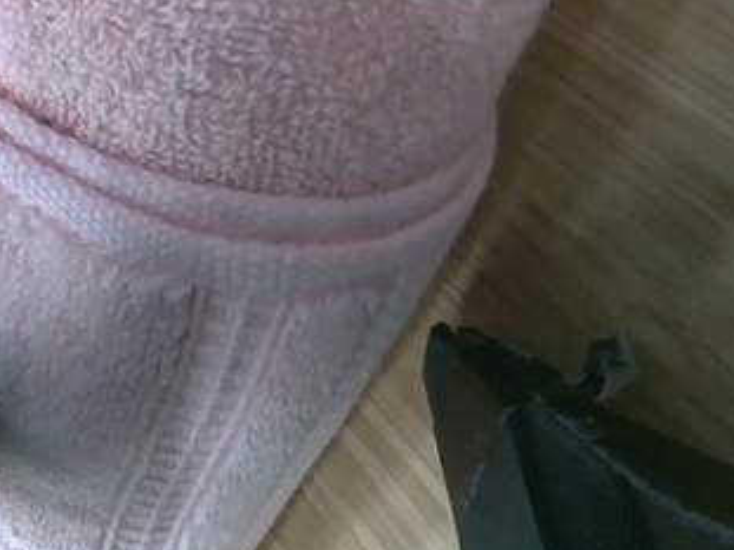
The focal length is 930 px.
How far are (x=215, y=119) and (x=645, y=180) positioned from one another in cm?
6.0

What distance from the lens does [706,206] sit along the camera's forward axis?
121 mm

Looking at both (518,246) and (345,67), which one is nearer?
(345,67)

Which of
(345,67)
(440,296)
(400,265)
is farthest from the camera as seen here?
(440,296)

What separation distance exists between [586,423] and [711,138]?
38 mm

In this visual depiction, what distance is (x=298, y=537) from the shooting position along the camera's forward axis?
0.699 feet

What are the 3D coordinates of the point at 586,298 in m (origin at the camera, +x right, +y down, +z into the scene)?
(0.031, 0.003, 0.138)

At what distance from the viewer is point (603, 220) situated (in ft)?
0.43

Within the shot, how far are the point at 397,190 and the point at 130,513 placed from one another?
6.5 cm

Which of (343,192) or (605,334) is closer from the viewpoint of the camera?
(343,192)

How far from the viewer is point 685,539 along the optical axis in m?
0.08

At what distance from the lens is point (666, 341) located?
130 mm

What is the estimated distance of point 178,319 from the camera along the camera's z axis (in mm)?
109

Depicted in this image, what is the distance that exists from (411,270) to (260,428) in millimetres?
30

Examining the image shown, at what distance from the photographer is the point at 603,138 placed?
0.423 ft

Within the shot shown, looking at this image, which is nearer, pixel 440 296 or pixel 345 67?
pixel 345 67

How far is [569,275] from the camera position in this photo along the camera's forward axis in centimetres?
13.9

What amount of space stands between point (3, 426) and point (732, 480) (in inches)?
3.70

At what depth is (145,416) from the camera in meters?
0.12

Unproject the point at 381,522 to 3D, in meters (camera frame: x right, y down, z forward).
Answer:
(0.002, 0.049, 0.188)

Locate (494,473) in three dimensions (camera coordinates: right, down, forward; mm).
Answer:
(16, 26, 125)

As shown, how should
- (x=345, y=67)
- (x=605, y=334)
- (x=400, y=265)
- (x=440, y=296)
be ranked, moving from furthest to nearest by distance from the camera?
1. (x=440, y=296)
2. (x=605, y=334)
3. (x=400, y=265)
4. (x=345, y=67)

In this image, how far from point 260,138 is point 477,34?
0.081 ft
